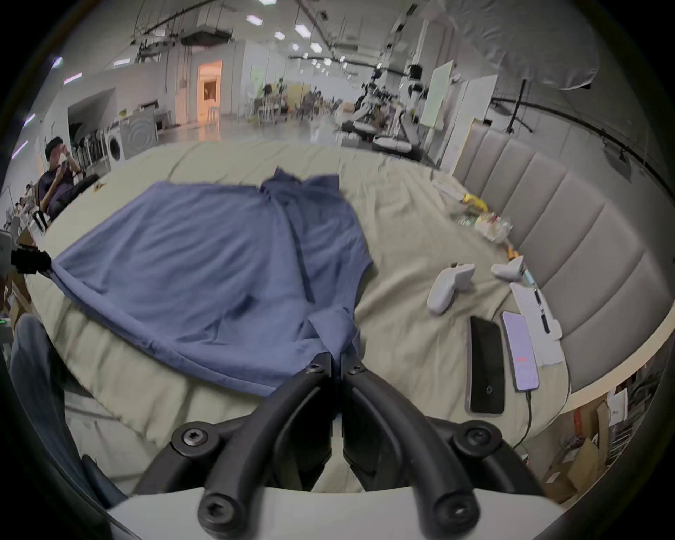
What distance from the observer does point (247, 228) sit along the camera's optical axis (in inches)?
13.40

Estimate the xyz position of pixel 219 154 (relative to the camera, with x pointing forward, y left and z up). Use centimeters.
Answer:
(62.6, 47.7, 46.6)

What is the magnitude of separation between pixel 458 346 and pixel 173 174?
893 millimetres

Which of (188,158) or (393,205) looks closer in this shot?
(393,205)

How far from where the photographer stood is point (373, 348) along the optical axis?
0.23 meters

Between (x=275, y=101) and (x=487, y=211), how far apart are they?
629.4 centimetres

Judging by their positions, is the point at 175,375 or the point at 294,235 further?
the point at 294,235

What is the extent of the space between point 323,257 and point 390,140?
2.78 m

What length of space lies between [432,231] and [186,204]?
1.928 feet

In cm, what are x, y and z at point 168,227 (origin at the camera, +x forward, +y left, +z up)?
(30.2, 34.3, 8.7)

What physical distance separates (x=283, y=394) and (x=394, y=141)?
299.4cm

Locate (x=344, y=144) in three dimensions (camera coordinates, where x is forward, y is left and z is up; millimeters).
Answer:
(2856, -109, 2063)

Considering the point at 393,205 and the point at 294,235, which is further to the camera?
the point at 393,205

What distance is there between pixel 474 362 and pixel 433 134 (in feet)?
14.15

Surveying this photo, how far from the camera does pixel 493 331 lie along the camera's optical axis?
0.26 meters

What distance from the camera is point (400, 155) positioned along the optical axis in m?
2.34

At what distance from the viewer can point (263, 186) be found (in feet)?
1.31

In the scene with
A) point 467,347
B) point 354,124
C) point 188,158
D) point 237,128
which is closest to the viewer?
point 467,347

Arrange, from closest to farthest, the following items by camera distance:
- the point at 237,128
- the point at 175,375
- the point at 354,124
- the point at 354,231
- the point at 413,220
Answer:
the point at 175,375 < the point at 354,231 < the point at 413,220 < the point at 354,124 < the point at 237,128

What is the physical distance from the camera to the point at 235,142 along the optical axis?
2.551ft

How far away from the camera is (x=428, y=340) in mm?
248

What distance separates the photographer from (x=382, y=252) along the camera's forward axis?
0.35m

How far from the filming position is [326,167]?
61.9cm
